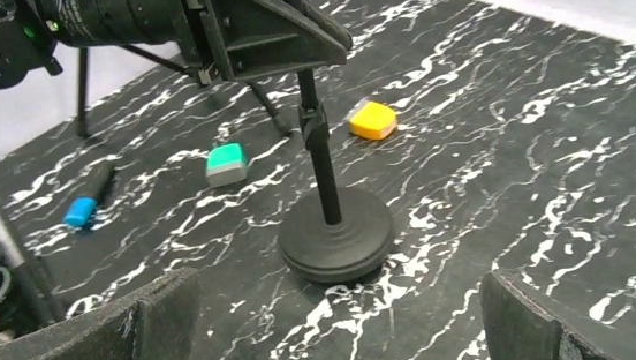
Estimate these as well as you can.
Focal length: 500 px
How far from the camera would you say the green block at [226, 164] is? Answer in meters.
0.599

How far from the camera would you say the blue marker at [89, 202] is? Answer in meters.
0.629

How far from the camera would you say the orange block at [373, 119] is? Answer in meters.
0.596

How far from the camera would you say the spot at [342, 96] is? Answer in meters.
0.679

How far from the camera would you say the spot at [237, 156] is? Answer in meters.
0.607

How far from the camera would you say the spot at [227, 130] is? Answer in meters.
0.687

